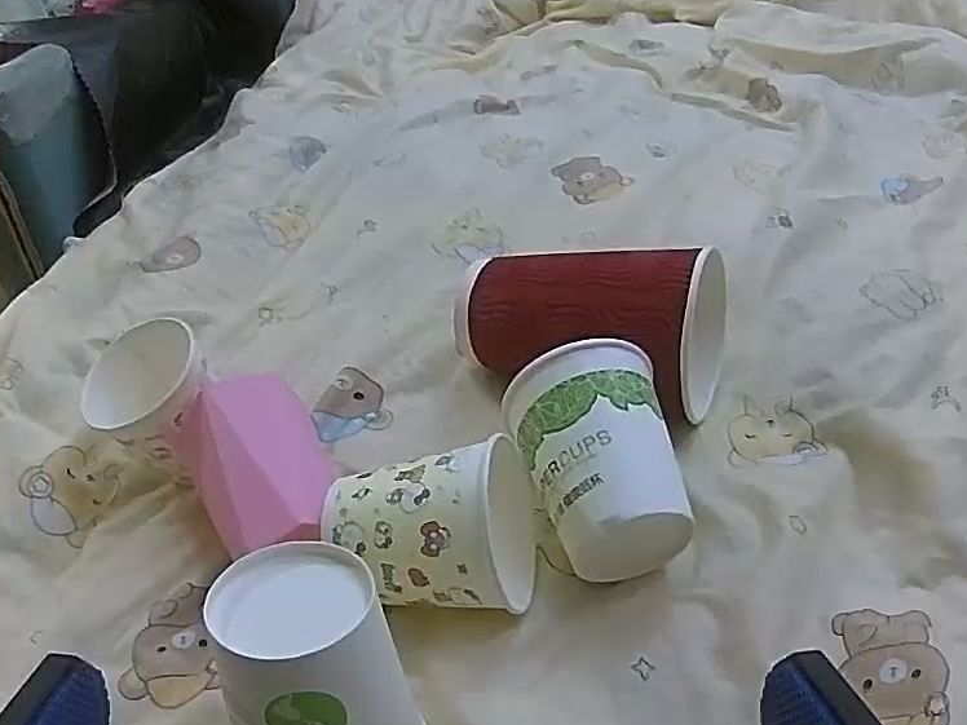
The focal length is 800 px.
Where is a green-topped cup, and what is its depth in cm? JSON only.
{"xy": [596, 462], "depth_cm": 30.1}
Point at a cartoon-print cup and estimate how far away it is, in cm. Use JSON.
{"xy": [435, 526], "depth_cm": 28.4}
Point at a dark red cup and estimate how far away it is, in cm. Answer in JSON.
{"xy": [590, 326], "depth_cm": 36.2}
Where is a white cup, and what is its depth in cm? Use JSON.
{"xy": [144, 390], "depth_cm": 37.8}
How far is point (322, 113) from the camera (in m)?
0.760
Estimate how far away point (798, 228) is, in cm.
46.3
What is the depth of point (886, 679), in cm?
24.8
